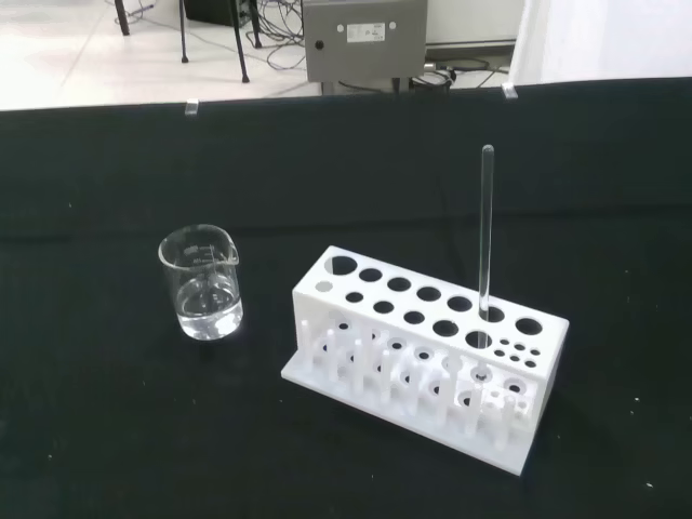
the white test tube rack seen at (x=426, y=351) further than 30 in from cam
No
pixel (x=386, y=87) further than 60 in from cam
Yes
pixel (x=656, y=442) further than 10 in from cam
Yes
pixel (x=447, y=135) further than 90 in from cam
No
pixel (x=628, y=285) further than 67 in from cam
No
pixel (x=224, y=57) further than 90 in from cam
Yes
